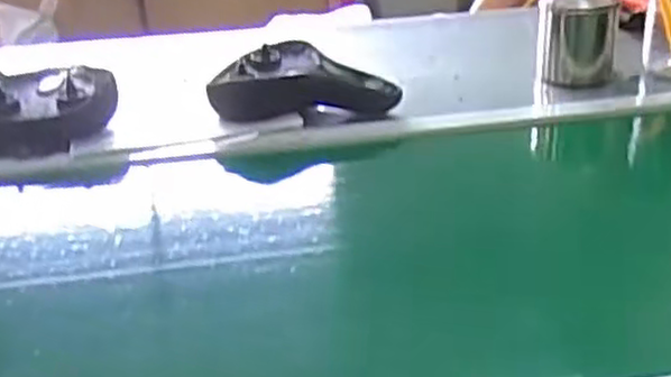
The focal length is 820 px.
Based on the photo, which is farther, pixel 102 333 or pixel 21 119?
pixel 21 119

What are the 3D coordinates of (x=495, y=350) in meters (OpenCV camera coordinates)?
(0.244, 0.248, 1.251)

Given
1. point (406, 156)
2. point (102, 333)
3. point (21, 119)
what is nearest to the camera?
point (102, 333)

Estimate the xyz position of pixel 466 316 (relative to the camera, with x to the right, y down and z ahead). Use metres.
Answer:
(0.199, 0.196, 1.247)

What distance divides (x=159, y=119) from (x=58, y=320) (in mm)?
773

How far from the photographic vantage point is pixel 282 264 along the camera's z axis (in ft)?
2.608

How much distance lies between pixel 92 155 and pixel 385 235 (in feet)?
1.399

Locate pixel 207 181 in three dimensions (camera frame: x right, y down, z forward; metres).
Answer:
(-0.180, -0.010, 1.155)

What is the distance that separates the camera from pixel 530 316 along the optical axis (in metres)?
1.284

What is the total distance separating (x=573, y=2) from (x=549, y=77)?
0.378ft

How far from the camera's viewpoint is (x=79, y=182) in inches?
44.70

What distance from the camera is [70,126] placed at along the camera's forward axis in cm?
110.4

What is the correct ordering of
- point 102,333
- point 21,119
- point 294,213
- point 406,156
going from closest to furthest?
point 102,333 → point 294,213 → point 21,119 → point 406,156

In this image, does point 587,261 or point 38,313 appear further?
point 587,261

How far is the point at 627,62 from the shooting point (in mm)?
1422

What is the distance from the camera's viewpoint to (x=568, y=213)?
1.327m

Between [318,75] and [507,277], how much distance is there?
43.9 centimetres

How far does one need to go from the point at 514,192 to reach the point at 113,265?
0.704 metres

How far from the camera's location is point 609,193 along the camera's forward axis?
1.334 meters

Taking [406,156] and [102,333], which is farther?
[406,156]

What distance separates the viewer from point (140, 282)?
76.8 centimetres

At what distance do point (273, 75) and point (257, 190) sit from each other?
203mm

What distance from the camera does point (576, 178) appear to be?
1325 millimetres
